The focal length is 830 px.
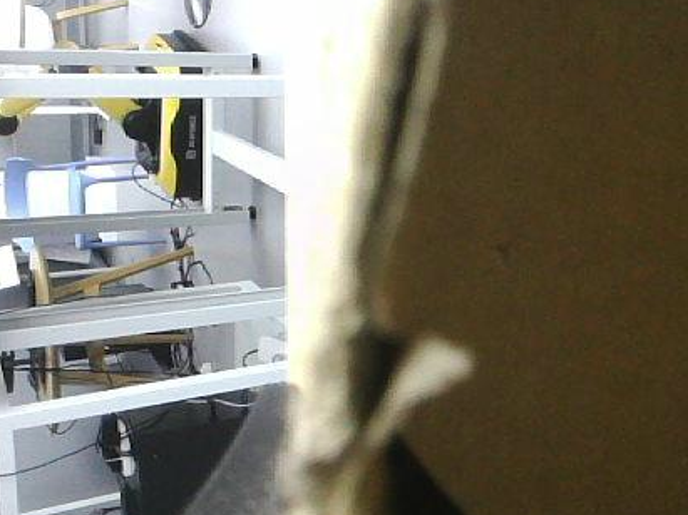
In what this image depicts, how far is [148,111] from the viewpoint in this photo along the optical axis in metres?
2.890

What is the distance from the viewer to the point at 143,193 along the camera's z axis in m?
3.286

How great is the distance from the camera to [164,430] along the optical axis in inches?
94.92

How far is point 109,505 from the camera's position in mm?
2615

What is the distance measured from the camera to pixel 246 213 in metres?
2.739

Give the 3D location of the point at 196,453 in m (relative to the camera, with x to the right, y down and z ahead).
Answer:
(-0.437, 0.583, 2.464)

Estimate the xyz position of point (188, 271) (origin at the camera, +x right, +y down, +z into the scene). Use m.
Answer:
(-0.602, 0.055, 3.178)

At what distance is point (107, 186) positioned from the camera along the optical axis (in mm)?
3270

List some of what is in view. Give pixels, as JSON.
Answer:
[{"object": "box", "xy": [618, 201]}]

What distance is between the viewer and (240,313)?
6.838ft

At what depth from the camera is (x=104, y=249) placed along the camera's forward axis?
312.4cm
